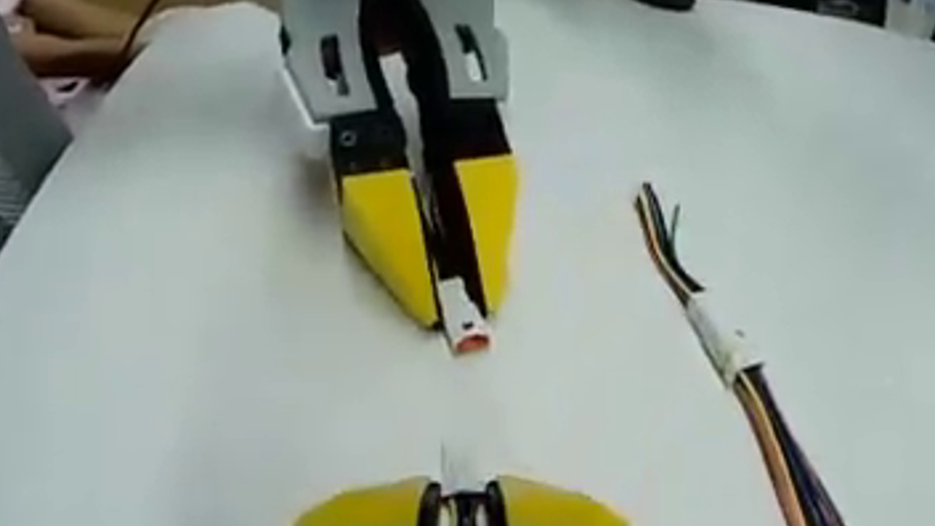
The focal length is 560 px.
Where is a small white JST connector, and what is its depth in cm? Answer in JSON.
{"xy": [463, 322], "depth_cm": 15.9}
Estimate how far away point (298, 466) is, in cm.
12.9
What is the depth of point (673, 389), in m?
0.149
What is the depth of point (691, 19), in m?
0.482
